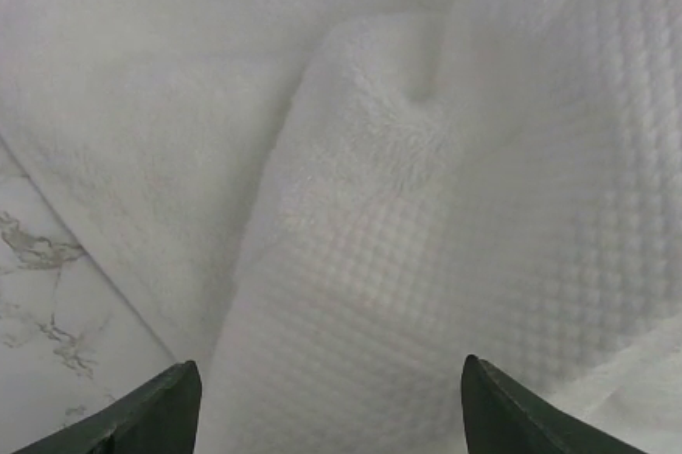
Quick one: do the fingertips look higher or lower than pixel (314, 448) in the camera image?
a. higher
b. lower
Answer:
a.
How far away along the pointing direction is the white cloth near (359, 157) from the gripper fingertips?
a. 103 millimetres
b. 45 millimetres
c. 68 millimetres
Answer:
c.
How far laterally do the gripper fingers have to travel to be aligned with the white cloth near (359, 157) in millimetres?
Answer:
right: 9 millimetres
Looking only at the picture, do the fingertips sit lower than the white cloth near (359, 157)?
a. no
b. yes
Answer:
b.
